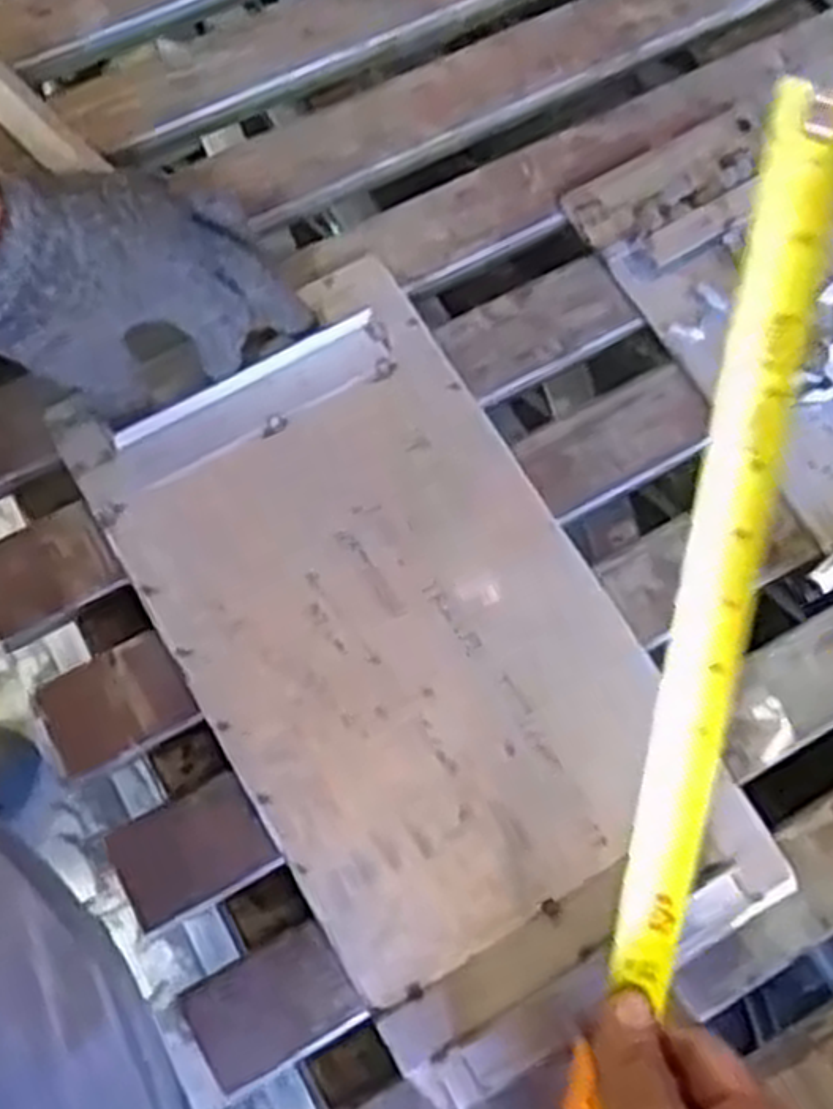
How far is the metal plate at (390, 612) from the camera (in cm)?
61.6
